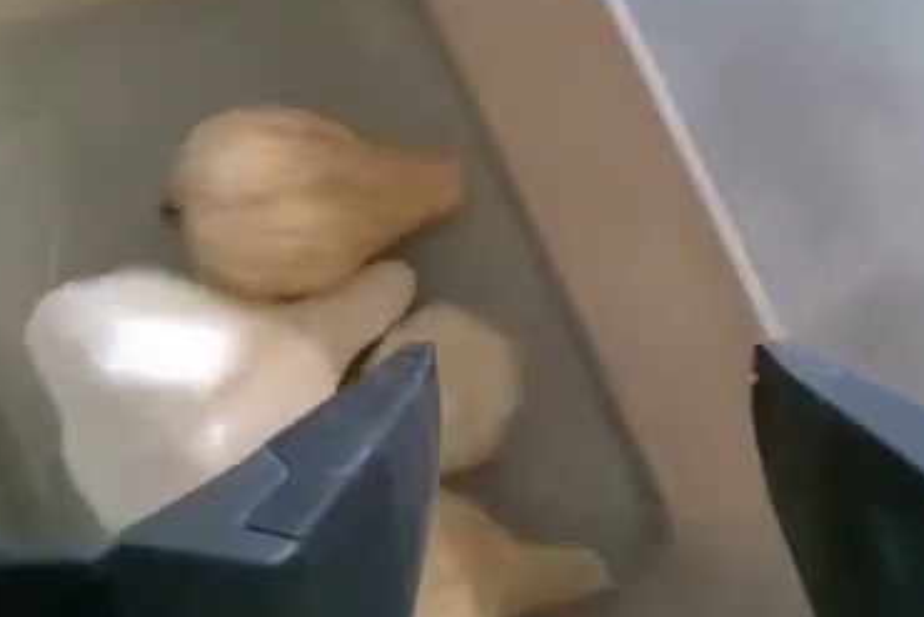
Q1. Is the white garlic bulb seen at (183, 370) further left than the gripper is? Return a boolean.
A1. True

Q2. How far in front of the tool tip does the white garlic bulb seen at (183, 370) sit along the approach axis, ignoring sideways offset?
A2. Roughly 2.2 centimetres

